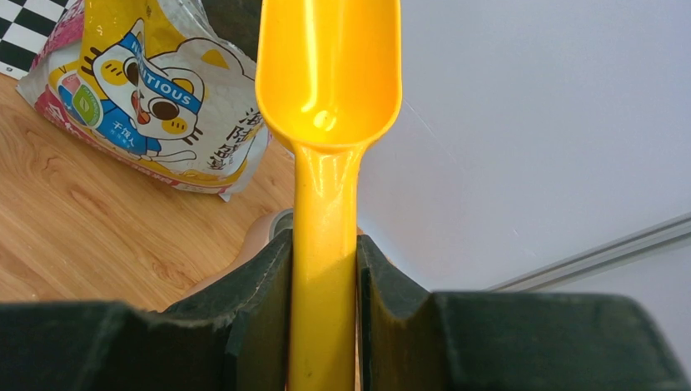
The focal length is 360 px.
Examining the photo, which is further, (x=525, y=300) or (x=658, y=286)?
(x=658, y=286)

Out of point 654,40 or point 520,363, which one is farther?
point 654,40

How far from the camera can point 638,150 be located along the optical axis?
1.695 ft

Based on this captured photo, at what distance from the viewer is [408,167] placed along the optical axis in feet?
2.148

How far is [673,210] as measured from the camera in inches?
21.20

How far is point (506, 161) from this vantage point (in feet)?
1.936

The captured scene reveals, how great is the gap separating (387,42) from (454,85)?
17.64 inches

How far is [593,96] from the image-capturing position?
50.5 centimetres

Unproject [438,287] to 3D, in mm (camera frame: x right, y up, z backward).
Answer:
(198, -197, -766)

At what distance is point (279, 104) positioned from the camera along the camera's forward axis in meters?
0.146

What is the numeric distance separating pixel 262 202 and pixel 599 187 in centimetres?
53.7

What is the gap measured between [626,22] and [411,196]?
39.2 cm

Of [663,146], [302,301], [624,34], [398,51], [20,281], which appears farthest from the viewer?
[663,146]

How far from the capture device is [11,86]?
0.413m

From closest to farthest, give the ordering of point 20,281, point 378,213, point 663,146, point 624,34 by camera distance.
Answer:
point 20,281
point 624,34
point 663,146
point 378,213

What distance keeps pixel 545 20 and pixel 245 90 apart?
1.391ft

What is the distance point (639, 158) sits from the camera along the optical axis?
522mm

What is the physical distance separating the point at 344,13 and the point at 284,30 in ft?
0.099

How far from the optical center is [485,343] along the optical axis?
31mm

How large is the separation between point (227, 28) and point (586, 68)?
47.9cm

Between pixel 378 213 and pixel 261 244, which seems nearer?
pixel 261 244

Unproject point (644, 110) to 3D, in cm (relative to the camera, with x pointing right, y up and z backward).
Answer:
(41.0, 11.7, -49.2)

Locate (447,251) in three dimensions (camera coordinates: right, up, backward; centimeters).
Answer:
(20.3, -11.2, -71.5)
